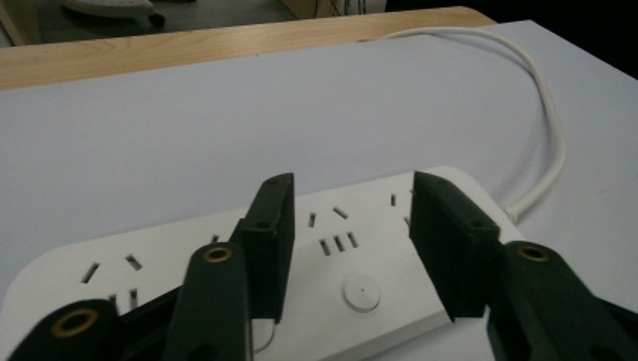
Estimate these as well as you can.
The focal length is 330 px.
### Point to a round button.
361,292

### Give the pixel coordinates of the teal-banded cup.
No teal-banded cup in this image.

